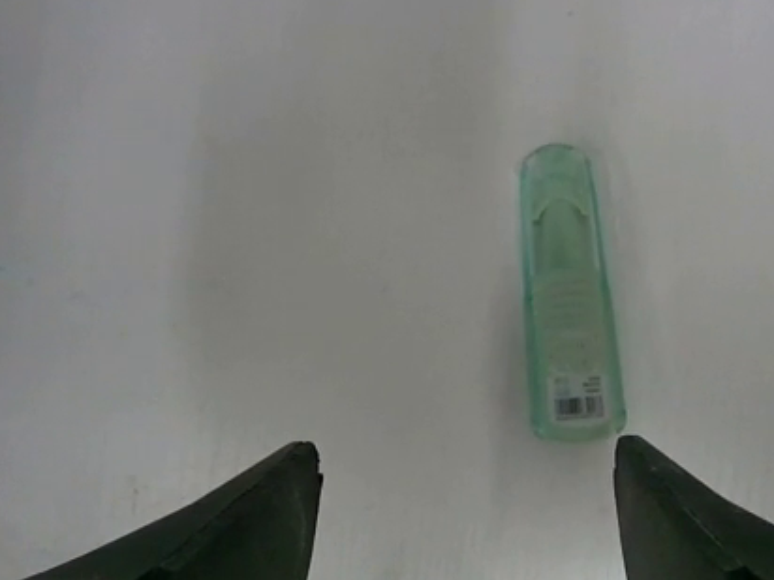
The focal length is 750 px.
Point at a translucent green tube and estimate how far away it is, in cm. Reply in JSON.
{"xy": [577, 406], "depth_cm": 20.2}
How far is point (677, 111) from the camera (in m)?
0.217
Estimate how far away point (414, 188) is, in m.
0.222
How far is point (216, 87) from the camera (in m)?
0.227
